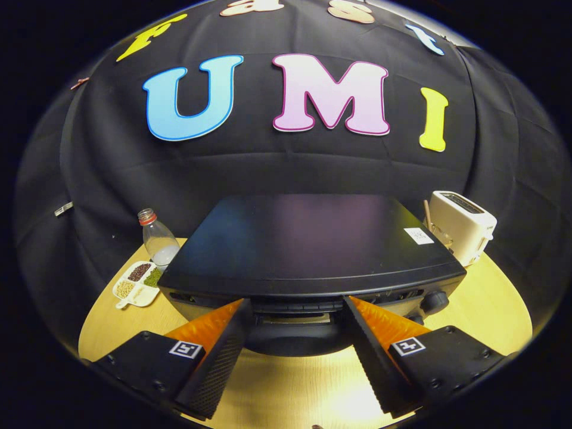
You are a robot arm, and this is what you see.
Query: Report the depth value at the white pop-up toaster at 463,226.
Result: About 12 in
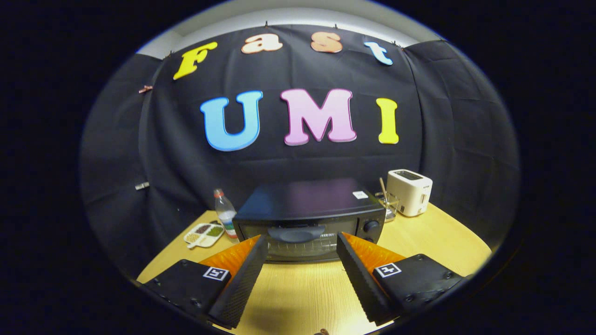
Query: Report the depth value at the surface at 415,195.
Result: About 17 in
